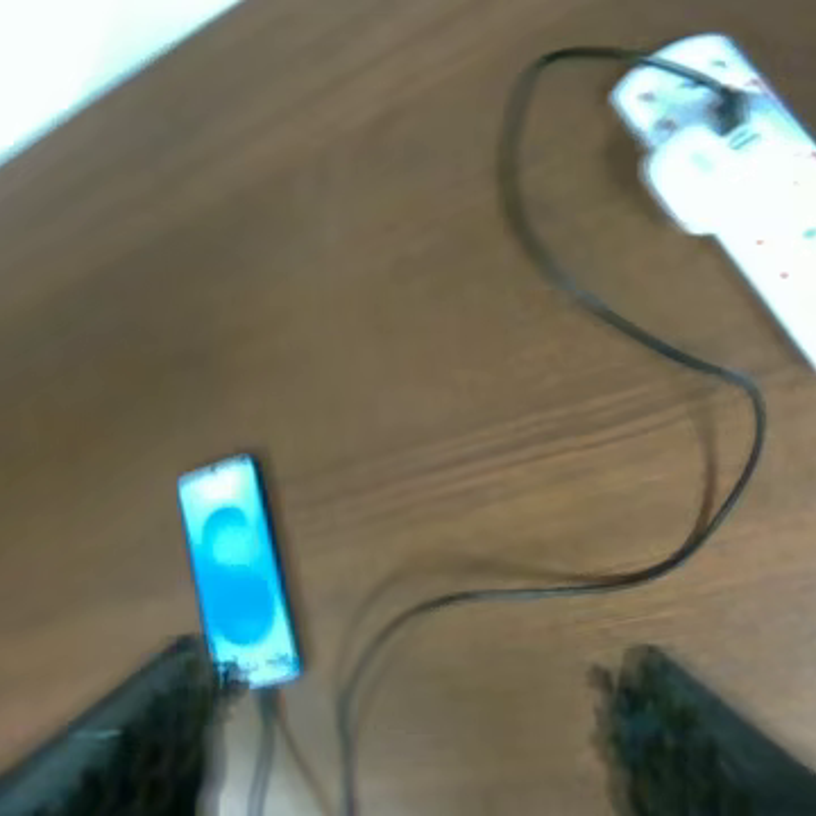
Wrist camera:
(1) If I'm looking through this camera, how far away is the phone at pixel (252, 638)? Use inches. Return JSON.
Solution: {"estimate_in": 20.5}
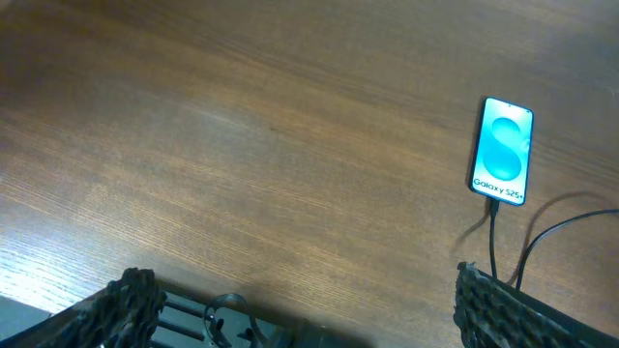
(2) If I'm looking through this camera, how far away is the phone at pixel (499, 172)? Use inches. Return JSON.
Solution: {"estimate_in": 16.9}
